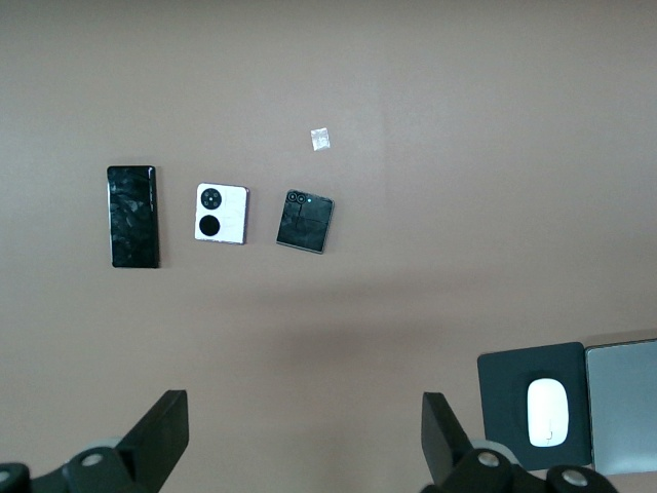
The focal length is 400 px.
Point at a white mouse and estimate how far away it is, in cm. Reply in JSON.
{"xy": [546, 412], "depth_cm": 60.9}
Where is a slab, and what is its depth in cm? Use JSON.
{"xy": [134, 216], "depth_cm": 60.7}
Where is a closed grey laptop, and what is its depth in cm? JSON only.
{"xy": [621, 406], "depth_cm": 60.8}
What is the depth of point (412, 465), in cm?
64.6
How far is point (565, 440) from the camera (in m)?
0.623
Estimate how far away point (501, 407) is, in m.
0.622
